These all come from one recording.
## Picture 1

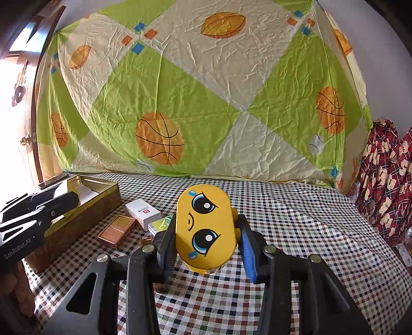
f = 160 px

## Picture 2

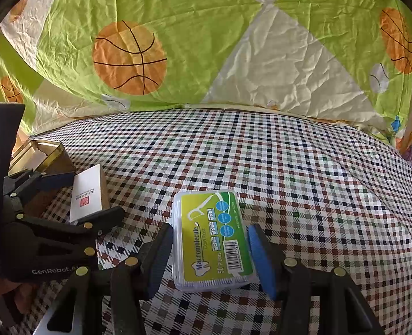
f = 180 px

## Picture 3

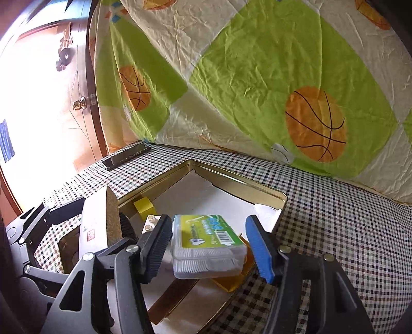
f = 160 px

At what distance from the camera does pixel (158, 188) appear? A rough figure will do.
Roughly 26 cm from the viewpoint.
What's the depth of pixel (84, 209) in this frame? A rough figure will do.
I'd estimate 13 cm.
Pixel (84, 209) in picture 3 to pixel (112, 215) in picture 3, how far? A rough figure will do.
It comes to 4 cm.
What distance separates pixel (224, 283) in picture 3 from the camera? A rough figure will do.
12 cm.
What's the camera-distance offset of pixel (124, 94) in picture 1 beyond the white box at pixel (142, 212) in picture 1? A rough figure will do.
Around 12 cm deeper.
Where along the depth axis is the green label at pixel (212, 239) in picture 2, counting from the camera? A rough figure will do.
Around 11 cm.
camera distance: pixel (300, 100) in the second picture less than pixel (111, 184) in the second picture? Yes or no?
no
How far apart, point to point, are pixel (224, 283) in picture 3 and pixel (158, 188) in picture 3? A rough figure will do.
~19 cm
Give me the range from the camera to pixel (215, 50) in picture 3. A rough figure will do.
Depth: 26 cm.
